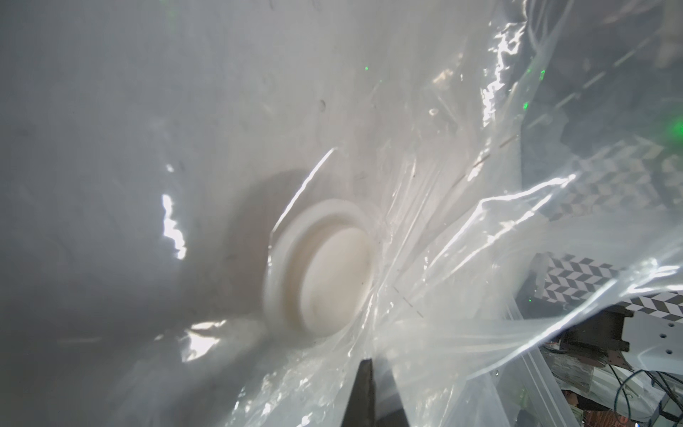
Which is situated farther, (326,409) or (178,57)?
(326,409)

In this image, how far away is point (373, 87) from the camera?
84 mm

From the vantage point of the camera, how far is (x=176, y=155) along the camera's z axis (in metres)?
0.054

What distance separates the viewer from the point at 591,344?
0.318m

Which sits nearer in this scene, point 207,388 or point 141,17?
point 141,17

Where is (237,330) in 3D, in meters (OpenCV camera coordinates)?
(-0.038, 0.038, 0.084)

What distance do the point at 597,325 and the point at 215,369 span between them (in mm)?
457

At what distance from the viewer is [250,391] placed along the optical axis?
93 millimetres

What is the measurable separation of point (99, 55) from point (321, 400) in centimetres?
14.0

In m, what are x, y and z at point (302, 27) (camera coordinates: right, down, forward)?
(-0.012, -0.049, 0.066)

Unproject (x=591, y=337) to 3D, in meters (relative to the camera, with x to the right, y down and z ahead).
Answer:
(0.328, 0.153, 0.319)

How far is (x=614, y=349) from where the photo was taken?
302 mm

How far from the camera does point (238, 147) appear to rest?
0.202 ft

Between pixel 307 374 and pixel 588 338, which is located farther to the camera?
pixel 588 338

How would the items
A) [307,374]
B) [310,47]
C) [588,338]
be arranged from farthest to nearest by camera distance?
1. [588,338]
2. [307,374]
3. [310,47]

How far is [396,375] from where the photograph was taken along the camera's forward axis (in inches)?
5.55

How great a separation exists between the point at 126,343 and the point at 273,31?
0.082 meters

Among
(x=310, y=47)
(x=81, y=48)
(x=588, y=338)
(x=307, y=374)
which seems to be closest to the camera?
(x=81, y=48)

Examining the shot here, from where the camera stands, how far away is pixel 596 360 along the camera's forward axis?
32.0 centimetres

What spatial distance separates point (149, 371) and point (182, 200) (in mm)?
45

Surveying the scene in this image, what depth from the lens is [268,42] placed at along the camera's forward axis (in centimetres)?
6.2

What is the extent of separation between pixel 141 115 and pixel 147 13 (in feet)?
0.062

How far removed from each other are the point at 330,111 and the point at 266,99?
0.020 metres
